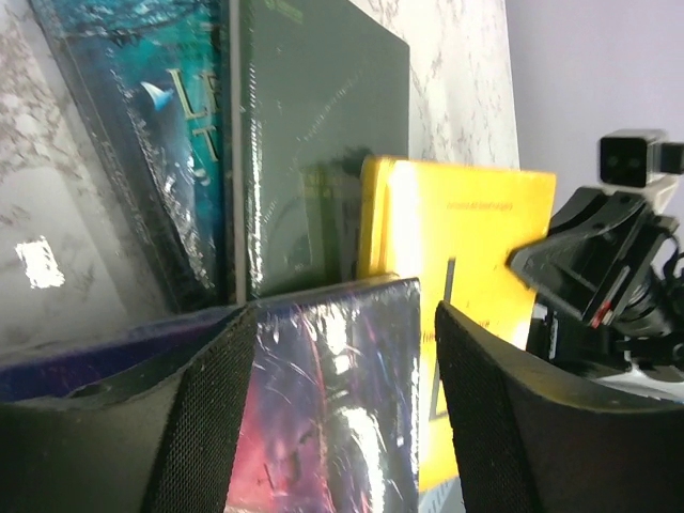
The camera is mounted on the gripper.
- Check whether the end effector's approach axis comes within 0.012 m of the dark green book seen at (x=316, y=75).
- no
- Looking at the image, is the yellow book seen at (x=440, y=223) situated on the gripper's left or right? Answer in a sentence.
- Relative to the end effector, the yellow book seen at (x=440, y=223) falls on the right.
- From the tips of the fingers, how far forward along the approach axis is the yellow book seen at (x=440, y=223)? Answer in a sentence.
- The gripper's remaining advance to be level with the yellow book seen at (x=440, y=223) is 0.083 m.
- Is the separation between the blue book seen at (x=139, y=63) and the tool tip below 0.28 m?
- yes
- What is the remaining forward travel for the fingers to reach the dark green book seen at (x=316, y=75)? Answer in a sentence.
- The forward offset of the dark green book seen at (x=316, y=75) from the gripper's fingertips along the gripper's axis is 0.120 m.
